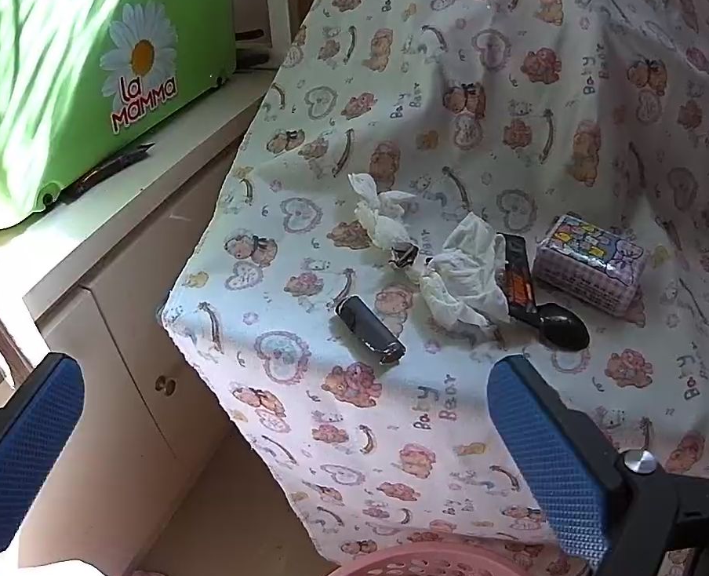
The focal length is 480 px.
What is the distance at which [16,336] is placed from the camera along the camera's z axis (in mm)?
255

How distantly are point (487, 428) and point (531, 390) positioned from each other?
0.170 meters

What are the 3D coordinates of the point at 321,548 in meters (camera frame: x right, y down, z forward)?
(-0.027, 0.295, 0.488)

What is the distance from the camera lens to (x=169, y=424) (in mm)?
501

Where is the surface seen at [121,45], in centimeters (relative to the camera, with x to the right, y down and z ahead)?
(-20.1, -21.0, 34.7)

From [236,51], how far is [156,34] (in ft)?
0.580

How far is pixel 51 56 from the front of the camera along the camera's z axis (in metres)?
0.278

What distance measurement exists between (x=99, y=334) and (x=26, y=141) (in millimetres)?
169

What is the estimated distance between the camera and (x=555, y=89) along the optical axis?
1.111 ft

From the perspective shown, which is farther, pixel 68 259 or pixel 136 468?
pixel 136 468

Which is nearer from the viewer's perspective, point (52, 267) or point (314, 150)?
point (52, 267)

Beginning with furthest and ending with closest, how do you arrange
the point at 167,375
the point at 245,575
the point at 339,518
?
the point at 245,575 → the point at 167,375 → the point at 339,518

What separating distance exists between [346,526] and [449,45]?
44.9 centimetres

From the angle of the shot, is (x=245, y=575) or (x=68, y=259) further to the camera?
(x=245, y=575)

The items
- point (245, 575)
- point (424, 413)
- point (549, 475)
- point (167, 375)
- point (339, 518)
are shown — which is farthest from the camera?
point (245, 575)

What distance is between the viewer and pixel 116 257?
36.6 centimetres

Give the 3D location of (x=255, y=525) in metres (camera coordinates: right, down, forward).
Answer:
(-0.119, 0.321, 0.579)

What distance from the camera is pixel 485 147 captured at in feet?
1.200

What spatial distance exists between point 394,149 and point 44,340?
0.306 meters

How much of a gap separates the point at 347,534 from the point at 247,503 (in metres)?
0.204

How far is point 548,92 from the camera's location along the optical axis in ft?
1.119

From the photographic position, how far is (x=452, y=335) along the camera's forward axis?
0.282 meters

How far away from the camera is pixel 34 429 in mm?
73
